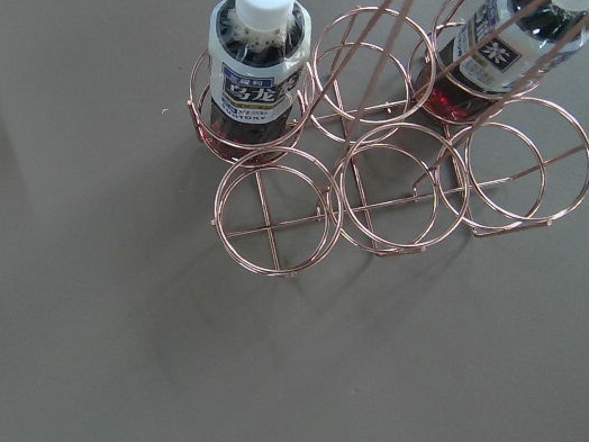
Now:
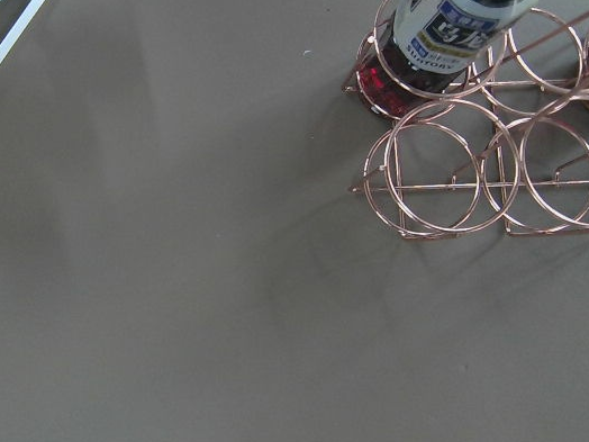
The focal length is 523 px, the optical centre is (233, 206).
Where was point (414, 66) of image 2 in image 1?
[235, 121]
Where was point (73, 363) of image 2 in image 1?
out of view
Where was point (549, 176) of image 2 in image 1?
[408, 193]
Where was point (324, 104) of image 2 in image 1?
[187, 157]
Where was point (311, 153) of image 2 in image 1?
[181, 206]
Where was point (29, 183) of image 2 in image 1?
out of view
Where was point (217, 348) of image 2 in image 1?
[114, 411]
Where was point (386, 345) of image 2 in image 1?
[276, 381]
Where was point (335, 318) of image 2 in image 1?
[224, 363]
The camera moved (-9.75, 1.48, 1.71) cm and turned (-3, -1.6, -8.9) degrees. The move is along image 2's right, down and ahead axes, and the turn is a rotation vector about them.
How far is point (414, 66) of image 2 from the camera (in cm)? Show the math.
Match in image 1: (235, 121)
Lens distortion: small
With the camera's turn undone = (235, 121) rotated by (3, 1.6, 8.9) degrees = (265, 95)
Disparity in x = 265 − 414 = -149 px
Pixels from centre = 265 − 233 = 32 px
Depth = (focal length × move right − pixels from centre × move ahead) ÷ disparity = (523 × (-9.75) − 32 × 1.71) ÷ (-149) = (-5099.25 − 54.72) ÷ (-149) = -5153.97 ÷ (-149) = 34.6 cm
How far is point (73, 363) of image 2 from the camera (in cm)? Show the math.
Match in image 1: out of view, so can't triangulate
Estimated depth ≈ 43.0 cm
